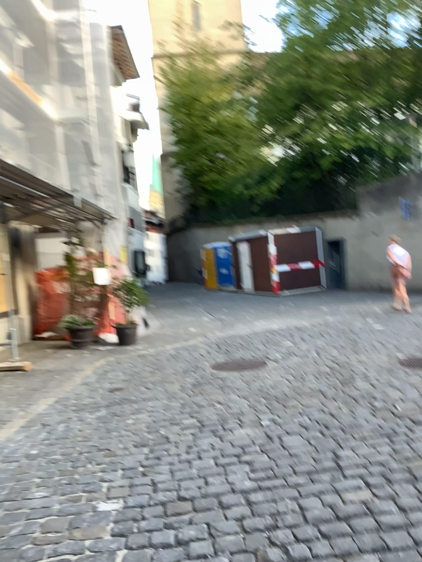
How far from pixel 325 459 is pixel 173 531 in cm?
110

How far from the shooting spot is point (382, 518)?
2.27 metres

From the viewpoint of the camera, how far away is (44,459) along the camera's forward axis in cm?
337

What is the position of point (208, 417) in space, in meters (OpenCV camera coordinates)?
(-0.01, 1.18, 3.91)

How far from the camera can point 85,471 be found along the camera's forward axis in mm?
3084

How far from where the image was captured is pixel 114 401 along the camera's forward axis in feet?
15.0

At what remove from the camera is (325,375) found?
4.82 m

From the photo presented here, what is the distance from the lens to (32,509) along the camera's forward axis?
8.76ft

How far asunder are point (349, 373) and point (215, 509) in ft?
8.91

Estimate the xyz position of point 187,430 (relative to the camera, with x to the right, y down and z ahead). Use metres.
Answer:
(-0.18, 1.21, 3.66)

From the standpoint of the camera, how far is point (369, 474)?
270cm

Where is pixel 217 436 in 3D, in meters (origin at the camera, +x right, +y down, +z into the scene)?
(0.06, 1.20, 3.48)

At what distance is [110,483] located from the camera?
9.51 feet

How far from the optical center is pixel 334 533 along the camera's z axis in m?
2.19
